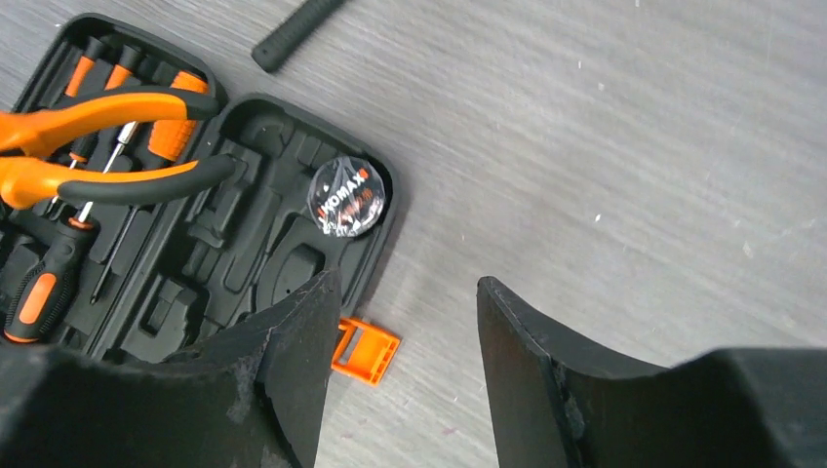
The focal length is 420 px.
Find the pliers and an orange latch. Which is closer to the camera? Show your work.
Pliers: pixel (35, 132), depth ≈ 17.8 cm
Orange latch: pixel (363, 366), depth ≈ 29.3 cm
Compare the depths: 17.8 < 29.3
Answer: pliers
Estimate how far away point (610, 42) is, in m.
0.291
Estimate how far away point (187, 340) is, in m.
0.300
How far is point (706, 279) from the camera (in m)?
0.274
